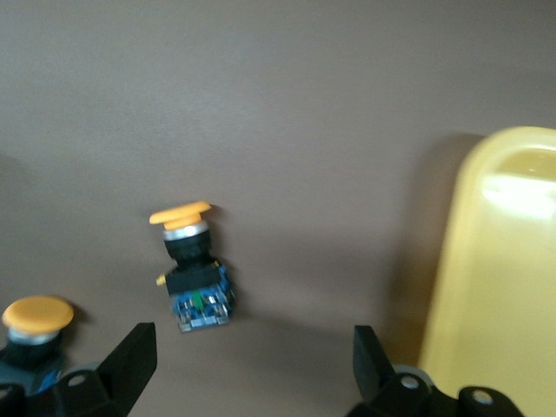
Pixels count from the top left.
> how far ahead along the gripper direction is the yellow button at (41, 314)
About 0.060 m.
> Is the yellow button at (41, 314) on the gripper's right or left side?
Left.
